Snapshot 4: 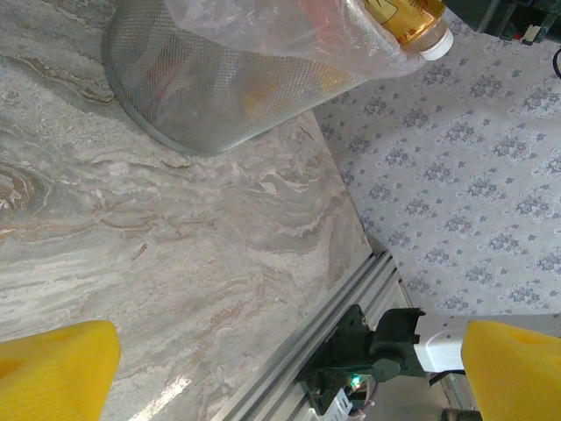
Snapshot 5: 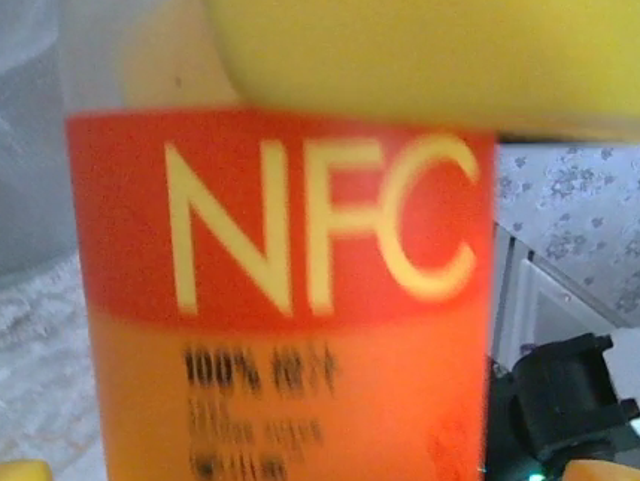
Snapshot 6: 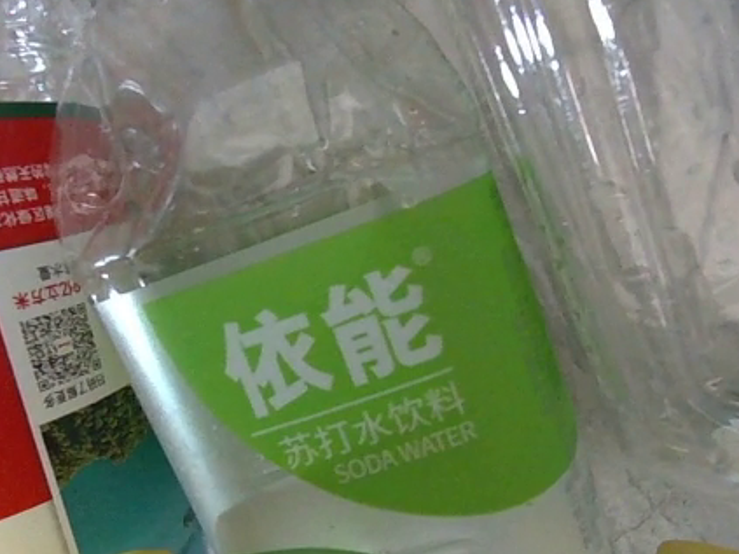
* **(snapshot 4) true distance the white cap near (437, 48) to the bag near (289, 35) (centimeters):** 14
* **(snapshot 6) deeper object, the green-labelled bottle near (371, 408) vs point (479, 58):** point (479, 58)
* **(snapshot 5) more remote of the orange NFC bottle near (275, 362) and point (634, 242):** point (634, 242)
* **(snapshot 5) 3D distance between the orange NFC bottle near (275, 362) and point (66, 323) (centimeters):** 35
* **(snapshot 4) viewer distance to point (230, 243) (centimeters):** 45
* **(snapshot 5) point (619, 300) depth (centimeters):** 74
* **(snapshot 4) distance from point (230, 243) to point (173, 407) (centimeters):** 19
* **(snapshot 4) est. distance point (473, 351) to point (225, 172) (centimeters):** 43
